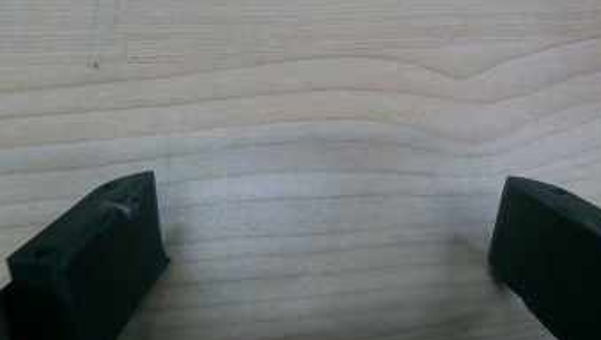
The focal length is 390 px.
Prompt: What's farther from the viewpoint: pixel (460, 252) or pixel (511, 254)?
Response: pixel (460, 252)

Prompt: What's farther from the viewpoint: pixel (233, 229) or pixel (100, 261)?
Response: pixel (233, 229)

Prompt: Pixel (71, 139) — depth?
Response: ~0.114 meters

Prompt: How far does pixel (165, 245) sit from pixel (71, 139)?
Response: ~0.046 meters

